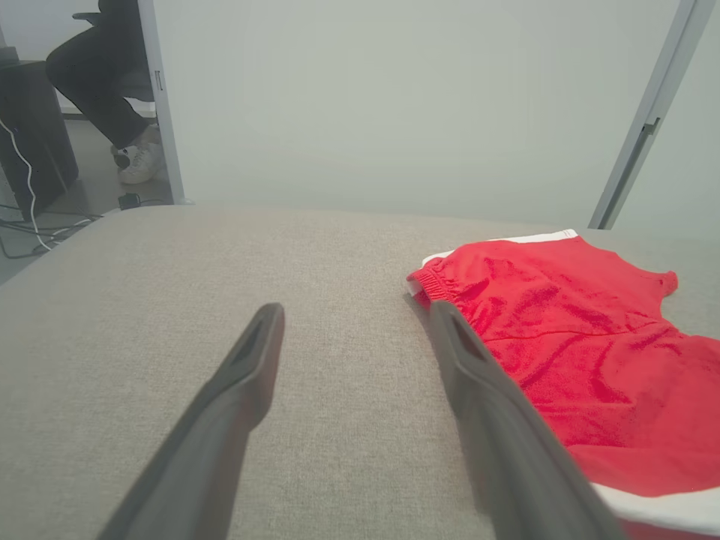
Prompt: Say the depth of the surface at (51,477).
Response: about 20.2cm

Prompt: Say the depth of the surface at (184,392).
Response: about 24.9cm

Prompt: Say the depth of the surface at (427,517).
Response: about 20.0cm

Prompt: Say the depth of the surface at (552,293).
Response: about 32.4cm

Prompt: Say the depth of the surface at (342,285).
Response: about 35.9cm

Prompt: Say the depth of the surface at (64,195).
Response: about 157.7cm

